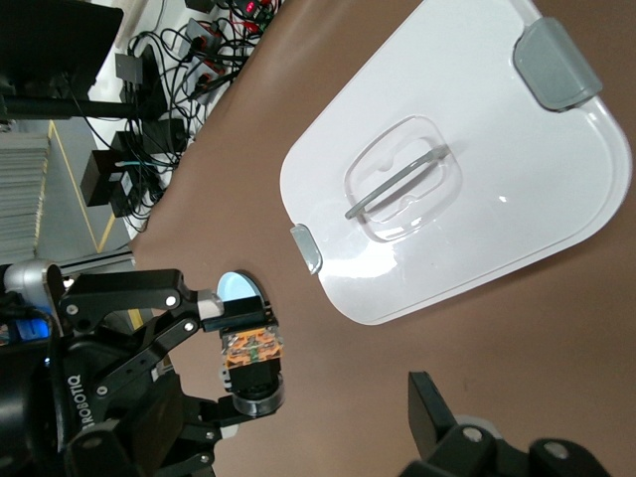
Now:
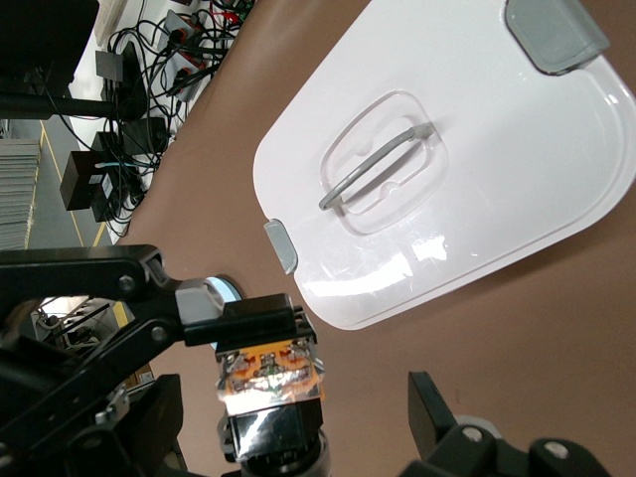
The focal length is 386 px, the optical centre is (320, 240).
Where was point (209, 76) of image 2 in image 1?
[228, 82]
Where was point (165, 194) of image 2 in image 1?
[184, 194]
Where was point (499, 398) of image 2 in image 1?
[503, 386]
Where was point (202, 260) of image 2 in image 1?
[221, 256]
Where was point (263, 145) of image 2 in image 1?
[290, 156]
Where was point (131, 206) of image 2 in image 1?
[150, 203]
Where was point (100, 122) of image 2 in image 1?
[121, 122]
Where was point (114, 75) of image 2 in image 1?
[134, 77]
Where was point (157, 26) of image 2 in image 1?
[178, 33]
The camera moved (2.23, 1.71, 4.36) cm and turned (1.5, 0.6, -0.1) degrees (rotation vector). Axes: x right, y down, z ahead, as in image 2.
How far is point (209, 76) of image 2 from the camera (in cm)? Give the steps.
Match in image 1: (228, 82)
Lens distortion: small
Corrected for the turn = (228, 82) rotated by (-1.5, -0.6, 0.1) degrees = (225, 93)
Disparity in y = 93 − 76 = 17 px
Pixels from centre = 93 − 240 = -147 px
Depth = (focal length × move down − pixels from centre × move ahead) ÷ disparity = (386 × 1.71 − (-147) × 4.36) ÷ 17 = (660.06 − (-640.92)) ÷ 17 = 1300.98 ÷ 17 = 76.5 cm
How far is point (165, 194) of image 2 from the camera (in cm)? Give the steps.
Match in image 1: (184, 194)
Lens distortion: small
Corrected for the turn = (184, 194) rotated by (-1.5, -0.6, 0.1) degrees = (180, 204)
Disparity in x = 180 − 165 = 15 px
Pixels from centre = 180 − 320 = -140 px
Depth = (focal length × move right − pixels from centre × move ahead) ÷ disparity = (386 × 2.23 − (-140) × 4.36) ÷ 15 = (860.78 − (-610.4)) ÷ 15 = 1471.18 ÷ 15 = 98.1 cm
